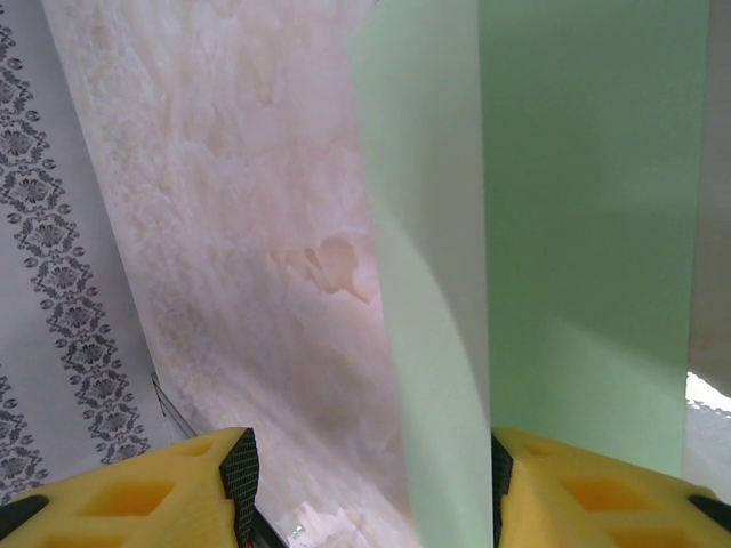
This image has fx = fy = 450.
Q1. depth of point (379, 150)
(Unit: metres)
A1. 0.149 metres

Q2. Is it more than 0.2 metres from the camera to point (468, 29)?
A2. no

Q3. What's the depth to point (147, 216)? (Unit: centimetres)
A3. 42.3 centimetres

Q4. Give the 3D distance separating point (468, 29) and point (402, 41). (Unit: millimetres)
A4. 23 millimetres

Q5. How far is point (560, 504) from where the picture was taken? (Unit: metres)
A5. 0.062 metres

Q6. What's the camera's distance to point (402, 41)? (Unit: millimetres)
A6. 127 millimetres

